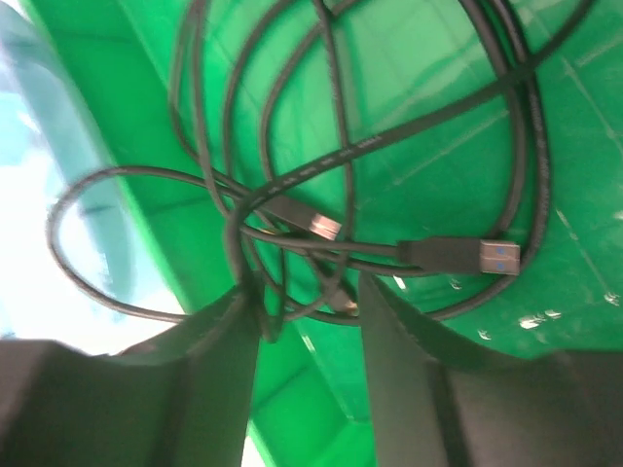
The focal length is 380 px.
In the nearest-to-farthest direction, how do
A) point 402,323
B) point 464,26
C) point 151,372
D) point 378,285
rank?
point 151,372 < point 402,323 < point 378,285 < point 464,26

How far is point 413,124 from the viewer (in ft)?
0.505

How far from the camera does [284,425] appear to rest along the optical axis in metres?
0.215

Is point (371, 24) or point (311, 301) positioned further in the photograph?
point (311, 301)

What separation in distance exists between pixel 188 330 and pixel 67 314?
48.3cm

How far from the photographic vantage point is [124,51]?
0.253 metres

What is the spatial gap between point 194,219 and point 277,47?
112mm

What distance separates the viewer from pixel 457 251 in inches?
6.23

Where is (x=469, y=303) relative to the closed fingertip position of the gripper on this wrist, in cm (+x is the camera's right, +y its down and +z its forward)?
(7.2, 1.1, 2.1)

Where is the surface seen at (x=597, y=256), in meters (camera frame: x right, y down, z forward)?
(0.109, 0.007, 0.145)

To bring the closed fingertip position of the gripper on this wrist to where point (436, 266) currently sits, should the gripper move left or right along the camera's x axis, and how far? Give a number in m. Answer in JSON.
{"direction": "right", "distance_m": 0.055}

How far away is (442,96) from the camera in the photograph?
162 millimetres

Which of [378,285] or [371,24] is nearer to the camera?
[378,285]

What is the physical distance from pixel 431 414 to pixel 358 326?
14.4cm

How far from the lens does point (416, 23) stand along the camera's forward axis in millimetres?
160

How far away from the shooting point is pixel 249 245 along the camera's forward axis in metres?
0.231

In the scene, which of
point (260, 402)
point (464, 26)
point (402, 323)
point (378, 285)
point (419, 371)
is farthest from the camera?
point (260, 402)

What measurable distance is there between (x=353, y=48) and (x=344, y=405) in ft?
0.673

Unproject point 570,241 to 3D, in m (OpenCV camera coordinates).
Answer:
(0.102, 0.001, 0.149)

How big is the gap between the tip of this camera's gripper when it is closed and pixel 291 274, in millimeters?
86

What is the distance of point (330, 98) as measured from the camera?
0.637 feet

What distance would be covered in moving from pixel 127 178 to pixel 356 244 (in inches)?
5.44

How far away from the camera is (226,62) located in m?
0.228

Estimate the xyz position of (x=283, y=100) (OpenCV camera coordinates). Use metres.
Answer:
(-0.016, -0.077, 0.212)

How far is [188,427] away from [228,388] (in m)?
0.027

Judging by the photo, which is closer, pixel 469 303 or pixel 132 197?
pixel 469 303

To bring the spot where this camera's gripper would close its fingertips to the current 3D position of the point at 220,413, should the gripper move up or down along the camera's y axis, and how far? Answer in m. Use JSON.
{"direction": "down", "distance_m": 0.021}
